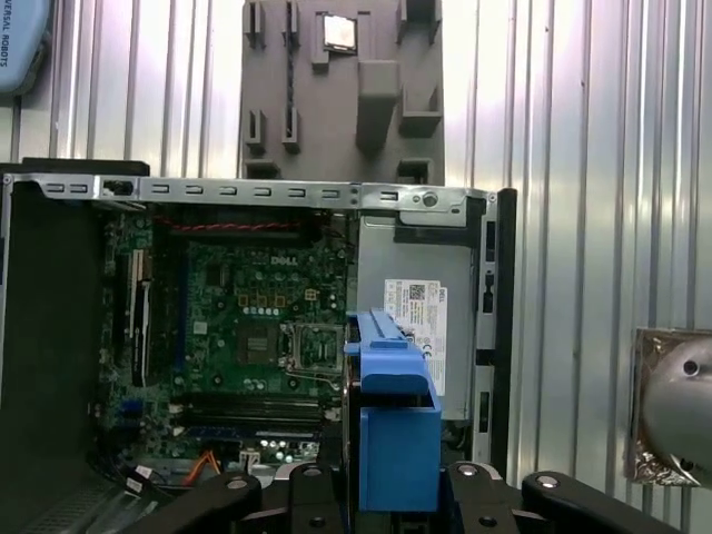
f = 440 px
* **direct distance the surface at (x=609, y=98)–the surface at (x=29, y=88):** 61 cm.
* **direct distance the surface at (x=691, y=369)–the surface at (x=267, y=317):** 42 cm.
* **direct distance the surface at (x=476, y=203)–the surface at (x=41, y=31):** 46 cm.
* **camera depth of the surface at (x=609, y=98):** 47 cm.
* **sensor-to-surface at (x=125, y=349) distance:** 44 cm.
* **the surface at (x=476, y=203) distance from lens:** 29 cm.
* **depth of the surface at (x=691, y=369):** 42 cm.
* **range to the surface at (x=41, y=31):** 43 cm.
